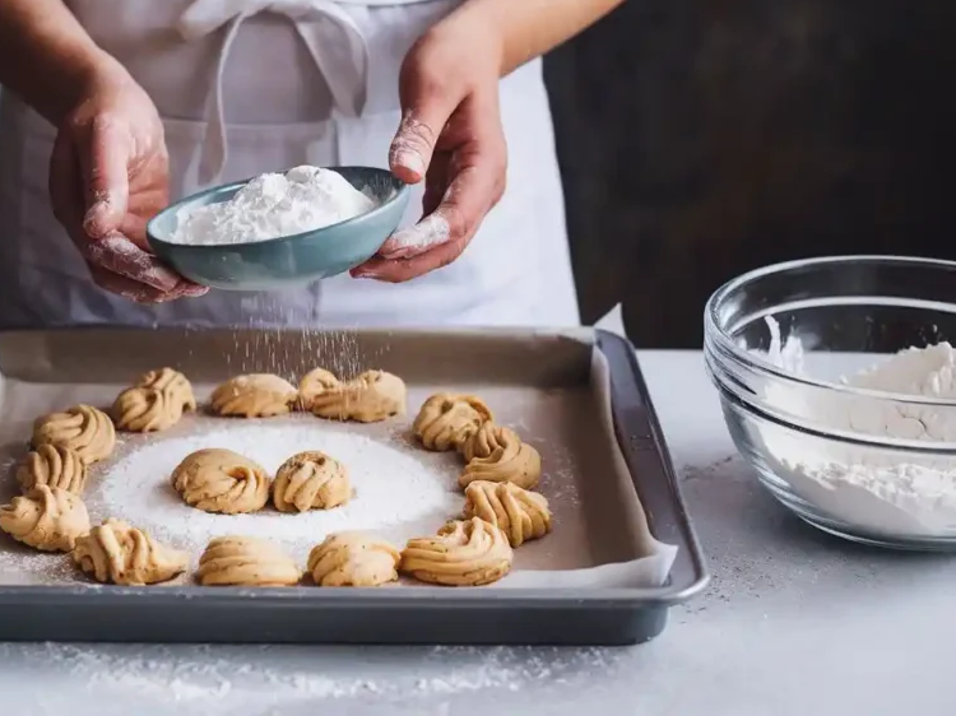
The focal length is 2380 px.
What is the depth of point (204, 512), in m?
1.32
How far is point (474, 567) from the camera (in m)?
1.22
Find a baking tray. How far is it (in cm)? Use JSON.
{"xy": [288, 601], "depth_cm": 116.4}
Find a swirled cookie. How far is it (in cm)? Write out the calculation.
Position in the image: (126, 556)
Edge pixels: (74, 545), (185, 566)
Size in pixels = sqrt((185 - 74)**2 + (566 - 545)**2) = 113 px
Actual size ~ 5.8 cm
Depth = focal length * actual size / size in pixels = 2380 * 5.8 / 113 = 122.2 cm
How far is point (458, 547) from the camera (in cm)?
122.9
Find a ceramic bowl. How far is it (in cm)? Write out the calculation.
Position in the image: (283, 250)
Edge pixels: (165, 261), (400, 219)
Size in pixels = sqrt((400 - 165)**2 + (261 - 219)**2) = 239 px
Actual size ~ 12.7 cm
Depth = focal length * actual size / size in pixels = 2380 * 12.7 / 239 = 126.5 cm
